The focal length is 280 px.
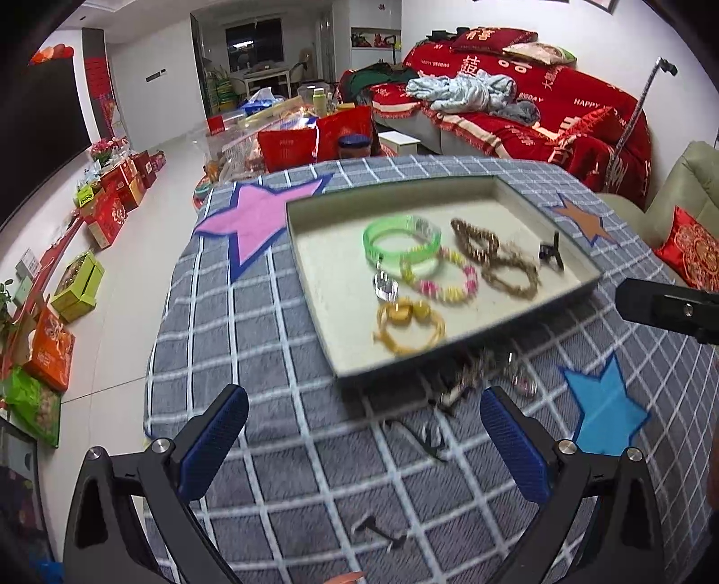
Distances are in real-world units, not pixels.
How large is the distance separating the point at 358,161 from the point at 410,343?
350 millimetres

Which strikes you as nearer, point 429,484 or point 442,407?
point 429,484

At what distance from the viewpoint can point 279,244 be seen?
0.932ft

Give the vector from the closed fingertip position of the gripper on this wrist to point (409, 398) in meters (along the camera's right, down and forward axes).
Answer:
(0.031, 0.026, 0.047)

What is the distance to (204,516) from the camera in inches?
4.73

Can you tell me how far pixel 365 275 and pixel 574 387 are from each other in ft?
0.69

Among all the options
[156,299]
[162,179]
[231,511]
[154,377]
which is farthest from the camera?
[162,179]

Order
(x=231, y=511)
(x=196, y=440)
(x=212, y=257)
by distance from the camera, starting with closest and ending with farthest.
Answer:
(x=196, y=440) → (x=231, y=511) → (x=212, y=257)

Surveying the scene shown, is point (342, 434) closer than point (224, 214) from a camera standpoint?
Yes

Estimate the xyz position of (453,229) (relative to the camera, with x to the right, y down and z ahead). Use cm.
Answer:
(9.2, -8.0, 26.6)

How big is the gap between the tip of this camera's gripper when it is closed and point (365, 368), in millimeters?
23

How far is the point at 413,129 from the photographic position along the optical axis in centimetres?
159.9

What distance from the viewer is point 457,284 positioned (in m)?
0.24

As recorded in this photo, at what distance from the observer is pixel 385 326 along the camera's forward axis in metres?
0.21

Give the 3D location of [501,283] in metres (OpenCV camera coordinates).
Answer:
(0.126, -0.022, 0.231)

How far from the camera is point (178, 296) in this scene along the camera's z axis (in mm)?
240

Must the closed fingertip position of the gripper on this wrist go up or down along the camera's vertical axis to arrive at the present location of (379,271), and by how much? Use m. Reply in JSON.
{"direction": "up", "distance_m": 0.067}

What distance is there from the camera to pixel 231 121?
0.65 metres

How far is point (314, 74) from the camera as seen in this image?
13.197ft

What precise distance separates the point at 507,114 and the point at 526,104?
182 mm

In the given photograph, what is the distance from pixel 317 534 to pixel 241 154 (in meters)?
0.84

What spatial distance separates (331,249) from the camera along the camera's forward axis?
27.2 centimetres

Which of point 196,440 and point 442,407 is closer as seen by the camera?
point 196,440

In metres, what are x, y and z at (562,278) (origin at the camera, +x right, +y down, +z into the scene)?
(0.219, -0.032, 0.246)

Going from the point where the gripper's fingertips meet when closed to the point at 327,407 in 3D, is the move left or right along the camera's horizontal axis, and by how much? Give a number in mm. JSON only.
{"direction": "left", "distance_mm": 23}

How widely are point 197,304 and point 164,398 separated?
0.10m

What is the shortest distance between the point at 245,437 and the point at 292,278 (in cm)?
14.7
